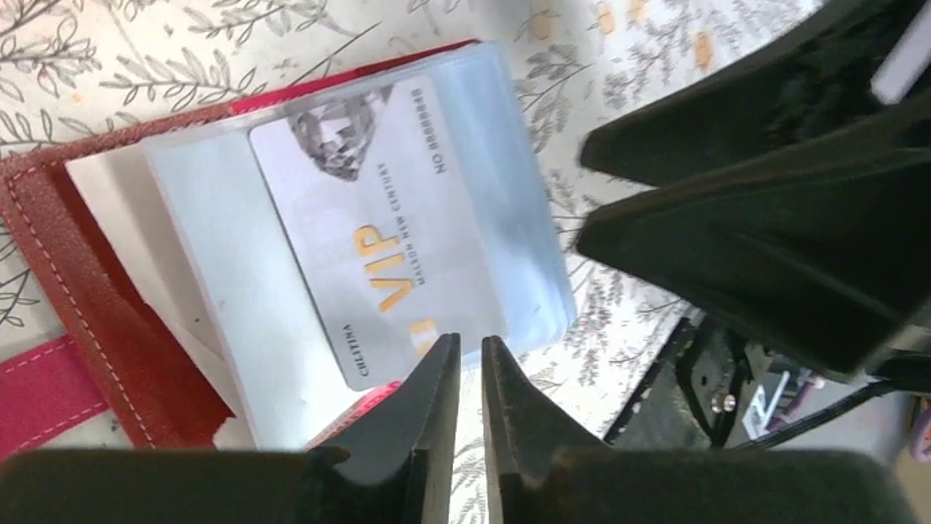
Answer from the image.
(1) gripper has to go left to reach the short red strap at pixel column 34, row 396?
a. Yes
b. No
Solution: a
